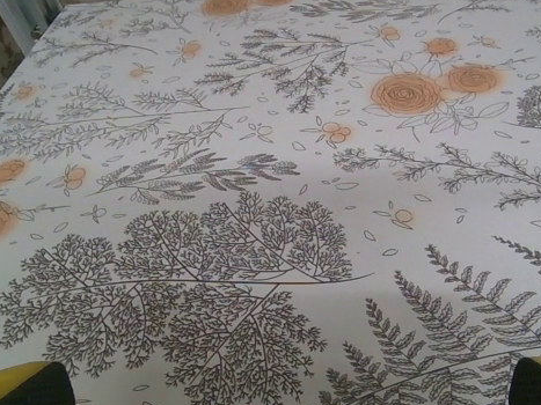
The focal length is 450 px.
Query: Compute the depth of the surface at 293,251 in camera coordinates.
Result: 200 millimeters
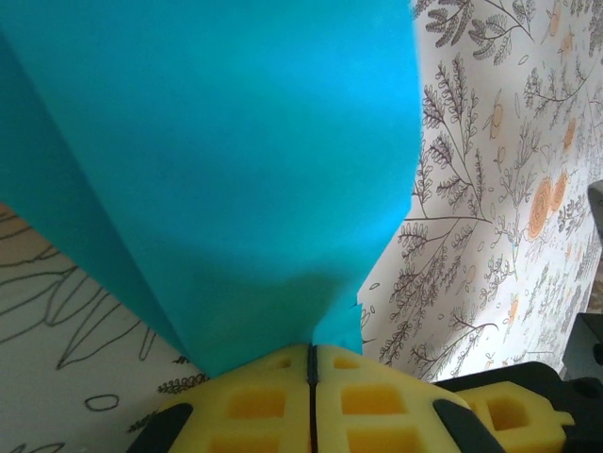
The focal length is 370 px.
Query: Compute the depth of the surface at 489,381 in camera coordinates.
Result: 115 millimeters
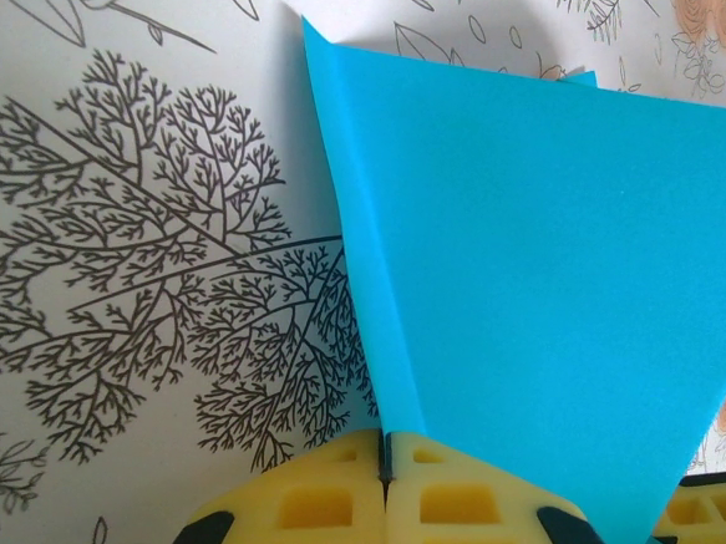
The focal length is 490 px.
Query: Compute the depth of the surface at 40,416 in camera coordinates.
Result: 68 millimeters
